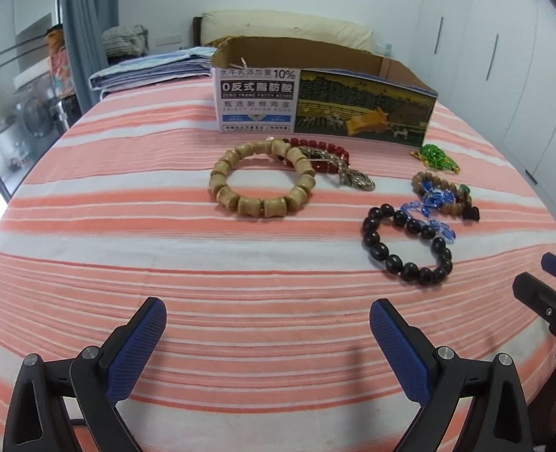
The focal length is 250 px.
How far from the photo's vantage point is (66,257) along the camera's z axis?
5.32 inches

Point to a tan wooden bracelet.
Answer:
(229,201)

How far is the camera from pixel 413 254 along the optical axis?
16.6 centimetres

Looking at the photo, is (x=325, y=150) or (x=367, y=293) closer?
(x=367, y=293)

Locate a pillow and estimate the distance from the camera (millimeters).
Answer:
(285,32), 1732 millimeters

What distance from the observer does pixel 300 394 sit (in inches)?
3.96

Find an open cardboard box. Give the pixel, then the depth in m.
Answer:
(325, 102), 0.243 m

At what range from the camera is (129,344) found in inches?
2.74

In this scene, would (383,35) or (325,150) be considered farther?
(383,35)

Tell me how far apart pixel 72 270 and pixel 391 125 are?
14.04 inches

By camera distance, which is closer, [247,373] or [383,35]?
[247,373]

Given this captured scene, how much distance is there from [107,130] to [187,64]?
259mm

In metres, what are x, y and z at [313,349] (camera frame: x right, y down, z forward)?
(0.019, 0.065, 0.118)

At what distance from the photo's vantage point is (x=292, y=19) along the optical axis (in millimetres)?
1668

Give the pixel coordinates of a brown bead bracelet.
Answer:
[456, 197]

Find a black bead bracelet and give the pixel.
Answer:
(378,249)

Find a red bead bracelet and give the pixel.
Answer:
[315, 146]

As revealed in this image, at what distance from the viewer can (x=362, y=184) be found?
21.2 cm

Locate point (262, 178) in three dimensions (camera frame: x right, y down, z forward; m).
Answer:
(-0.014, -0.041, 0.210)

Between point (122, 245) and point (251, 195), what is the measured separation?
0.11 m

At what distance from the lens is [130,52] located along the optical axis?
1.45 meters

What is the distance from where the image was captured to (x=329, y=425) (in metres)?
0.09

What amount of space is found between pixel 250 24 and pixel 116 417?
2.46 meters
